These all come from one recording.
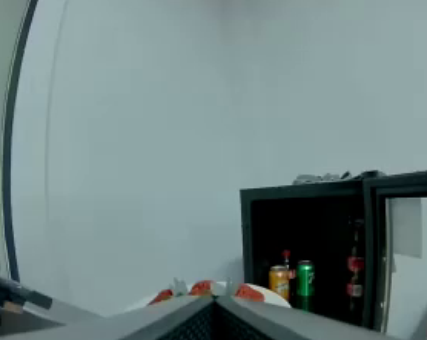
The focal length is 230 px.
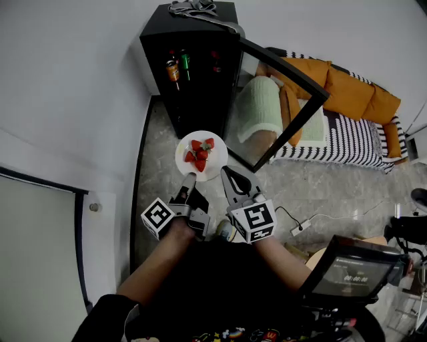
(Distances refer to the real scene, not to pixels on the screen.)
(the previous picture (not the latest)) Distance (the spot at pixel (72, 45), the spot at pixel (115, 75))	17.8 centimeters
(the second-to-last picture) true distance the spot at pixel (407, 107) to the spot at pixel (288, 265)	72.3 centimeters
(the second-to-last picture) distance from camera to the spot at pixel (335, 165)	87.2 centimeters
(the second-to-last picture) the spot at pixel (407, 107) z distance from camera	69.7 centimeters
